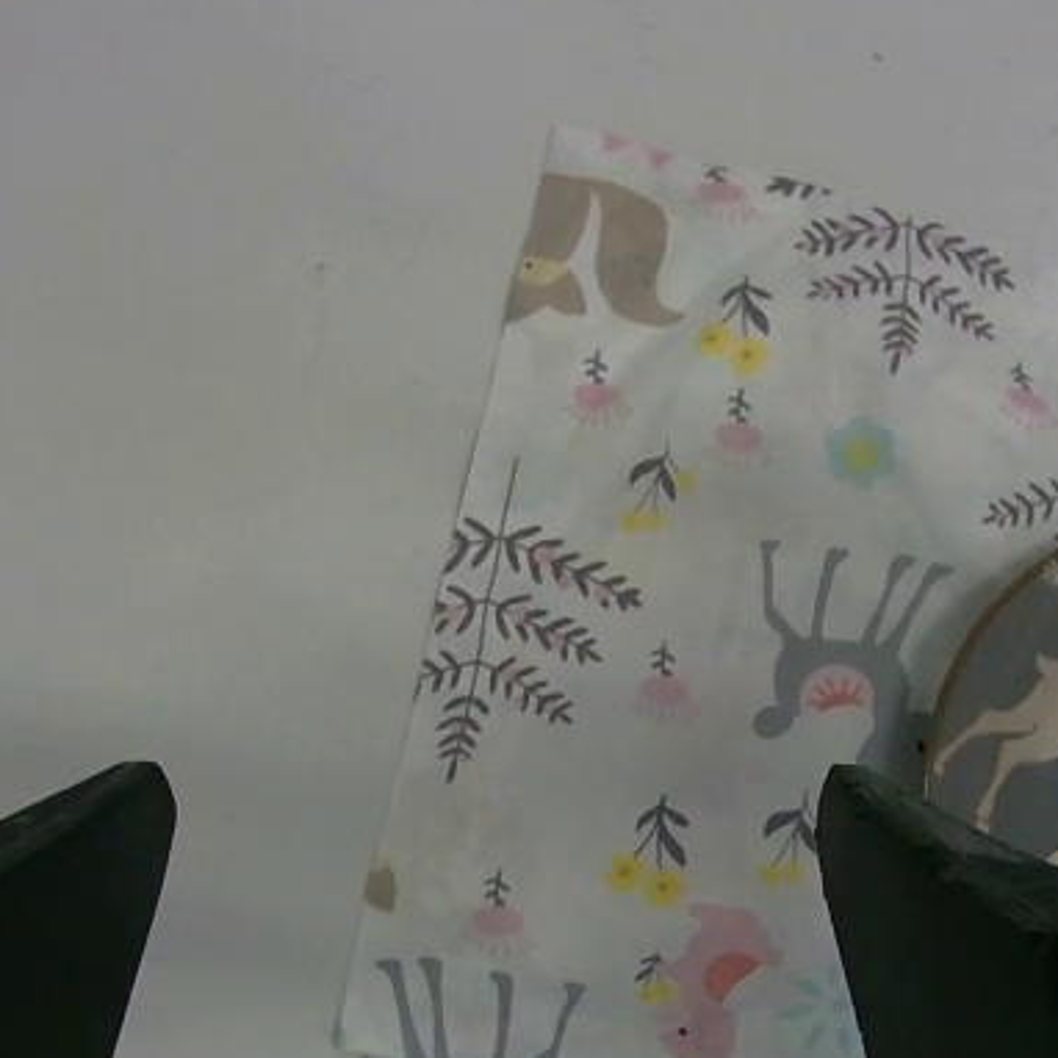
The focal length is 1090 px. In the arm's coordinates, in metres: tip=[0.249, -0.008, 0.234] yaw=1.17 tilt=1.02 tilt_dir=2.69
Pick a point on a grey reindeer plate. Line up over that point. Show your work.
Grey reindeer plate: pixel (1037, 671)
Spot straight below the gripper: (467, 800)
Gap right in the picture ≈ 0.205 m
Gap up in the picture ≈ 0.044 m
Picture right, in the arm's axes = (cos(yaw), sin(yaw)) = (cos(1.17), sin(1.17)) = (0.390, 0.921)
Picture up, in the arm's axes = (-sin(yaw), cos(yaw)) = (-0.921, 0.390)
Move = gap right × picture right + gap up × picture up = 0.205 × (0.390, 0.921) + 0.044 × (-0.921, 0.390) = (0.039, 0.206) m
New position = tip + move = (0.249, -0.008) + (0.039, 0.206) = (0.288, 0.198) m
Distance to move = √(0.039² + 0.206²) = 0.210 m
Lined up to begin with (within 0.02 m)? 0.210 ≥ 0.02, so no
